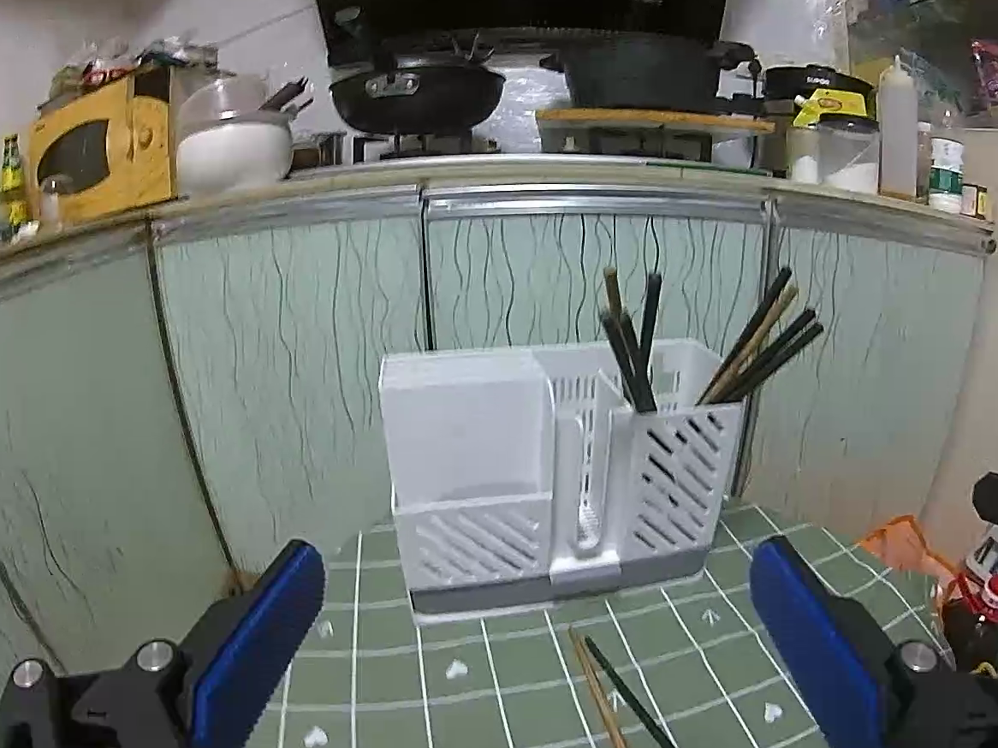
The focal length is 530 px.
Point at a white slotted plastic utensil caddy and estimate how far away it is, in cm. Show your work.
Pixel: (531, 486)
Edge pixels: (393, 487), (735, 462)
Apparent size = sqrt((735 - 393)**2 + (487 - 462)**2) = 343 px
True size ~ 24.0 cm
Distance = focal length * true size / apparent size = 530 * 24.0 / 343 = 37.1 cm
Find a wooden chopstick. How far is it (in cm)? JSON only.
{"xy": [579, 644], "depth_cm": 34.7}
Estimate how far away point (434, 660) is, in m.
0.333
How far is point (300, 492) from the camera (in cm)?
79.9
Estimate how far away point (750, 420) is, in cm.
71.5
